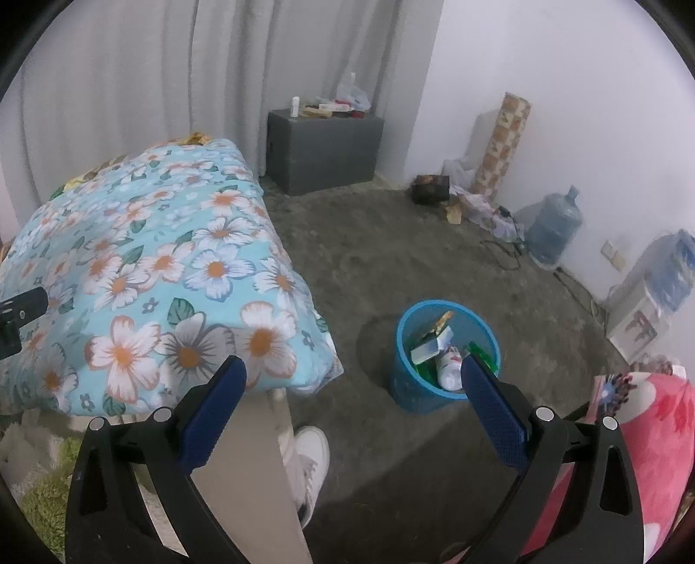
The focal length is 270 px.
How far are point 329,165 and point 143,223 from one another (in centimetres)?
113.2

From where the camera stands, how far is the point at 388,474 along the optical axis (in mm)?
505

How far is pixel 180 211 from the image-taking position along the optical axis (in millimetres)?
266

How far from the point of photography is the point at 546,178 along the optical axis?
1140 mm

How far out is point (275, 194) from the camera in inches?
48.56

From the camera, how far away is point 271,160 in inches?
48.38

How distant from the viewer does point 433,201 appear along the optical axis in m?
1.35

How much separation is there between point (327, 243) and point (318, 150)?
1.610 feet

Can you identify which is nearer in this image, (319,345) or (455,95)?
(319,345)

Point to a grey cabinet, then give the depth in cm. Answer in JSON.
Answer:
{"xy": [324, 150], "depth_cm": 116.0}

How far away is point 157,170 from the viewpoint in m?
0.35

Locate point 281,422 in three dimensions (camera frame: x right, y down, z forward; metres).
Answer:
(-0.088, 0.166, 0.283)

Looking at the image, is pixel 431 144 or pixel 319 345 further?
pixel 431 144

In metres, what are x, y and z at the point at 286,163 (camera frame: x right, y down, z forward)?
(-0.319, -0.567, 1.126)

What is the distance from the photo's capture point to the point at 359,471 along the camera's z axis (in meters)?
0.51

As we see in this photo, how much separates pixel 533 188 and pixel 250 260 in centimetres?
161.0

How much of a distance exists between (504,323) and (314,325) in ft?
2.84

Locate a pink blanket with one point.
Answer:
[651,442]

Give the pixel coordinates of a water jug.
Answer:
(554, 224)

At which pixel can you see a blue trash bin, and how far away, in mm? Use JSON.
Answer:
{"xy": [442, 386], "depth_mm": 496}
